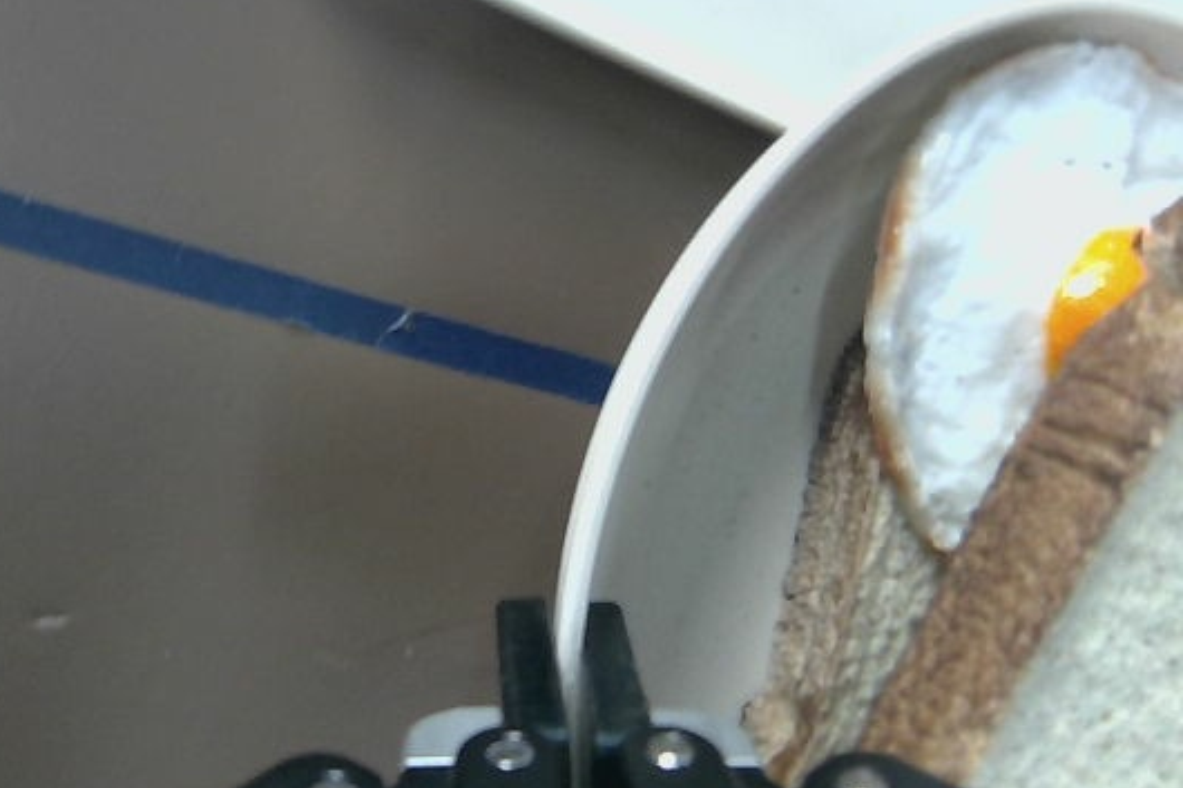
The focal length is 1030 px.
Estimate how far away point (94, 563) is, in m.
0.207
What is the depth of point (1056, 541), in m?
0.146
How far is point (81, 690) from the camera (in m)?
0.210
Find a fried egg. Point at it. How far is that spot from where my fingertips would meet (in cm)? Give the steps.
Where the fingertips would meet: pixel (555, 672), depth ≈ 16.0 cm
Fried egg: pixel (1027, 195), depth ≈ 15.8 cm
Ahead = object depth − fingertip depth = 15.8 − 16.0 = -0.2 cm
Right of the fingertips ≈ 7.2 cm
Down from the fingertips ≈ -7.4 cm
Straight-line distance = √(ahead² + right² + down²) = √((-0.2)² + 7.2² + (-7.4)²) = 10.3 cm
